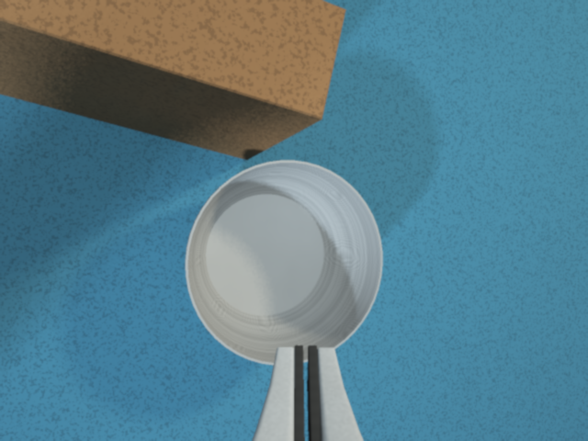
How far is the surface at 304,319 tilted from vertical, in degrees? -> ~24 deg.
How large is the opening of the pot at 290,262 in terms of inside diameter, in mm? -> ~133 millimetres.
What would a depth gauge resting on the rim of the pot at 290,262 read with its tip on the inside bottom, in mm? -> ~64 millimetres.
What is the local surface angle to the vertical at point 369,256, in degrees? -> ~7 deg.
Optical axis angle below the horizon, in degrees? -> ~73 deg.
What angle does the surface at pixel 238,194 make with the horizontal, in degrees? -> ~64 deg.
